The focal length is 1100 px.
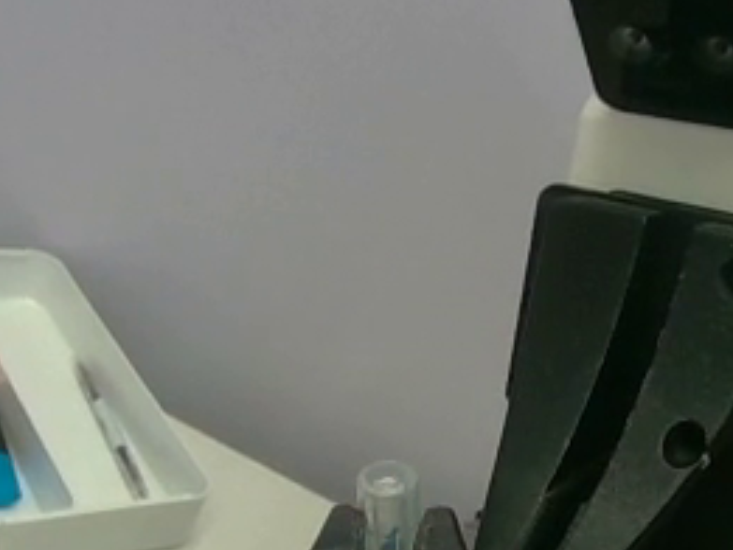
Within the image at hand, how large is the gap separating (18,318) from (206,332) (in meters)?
0.14

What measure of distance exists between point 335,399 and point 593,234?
0.60 metres

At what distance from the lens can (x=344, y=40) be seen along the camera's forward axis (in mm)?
720

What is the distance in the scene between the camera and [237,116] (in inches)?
29.87

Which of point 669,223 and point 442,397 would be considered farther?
point 442,397

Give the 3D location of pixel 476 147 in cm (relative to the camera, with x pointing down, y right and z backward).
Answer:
(-8.1, 7.1, -71.6)

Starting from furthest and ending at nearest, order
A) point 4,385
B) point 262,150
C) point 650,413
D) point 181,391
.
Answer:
point 181,391 > point 262,150 > point 4,385 > point 650,413

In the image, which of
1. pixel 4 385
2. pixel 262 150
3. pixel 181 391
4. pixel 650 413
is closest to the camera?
pixel 650 413

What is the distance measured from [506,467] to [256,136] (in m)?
0.58

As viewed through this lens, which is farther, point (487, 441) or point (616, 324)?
point (487, 441)

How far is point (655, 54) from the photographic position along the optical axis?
0.703 feet

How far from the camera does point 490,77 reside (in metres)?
0.70

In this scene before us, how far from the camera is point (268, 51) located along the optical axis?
2.424ft

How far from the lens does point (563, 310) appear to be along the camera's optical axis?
0.21 m

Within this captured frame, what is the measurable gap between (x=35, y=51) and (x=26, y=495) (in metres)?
0.31

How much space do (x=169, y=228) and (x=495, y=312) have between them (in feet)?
0.79

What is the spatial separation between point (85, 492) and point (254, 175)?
24.0cm

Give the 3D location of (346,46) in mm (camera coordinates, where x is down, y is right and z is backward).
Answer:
(-144, -11, -721)

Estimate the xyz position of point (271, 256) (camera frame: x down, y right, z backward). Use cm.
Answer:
(-1.2, -6.6, -78.5)

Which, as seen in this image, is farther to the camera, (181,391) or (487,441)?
(181,391)

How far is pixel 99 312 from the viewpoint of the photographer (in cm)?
84.2

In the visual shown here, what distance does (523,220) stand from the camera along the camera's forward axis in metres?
0.72

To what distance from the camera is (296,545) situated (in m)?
0.72
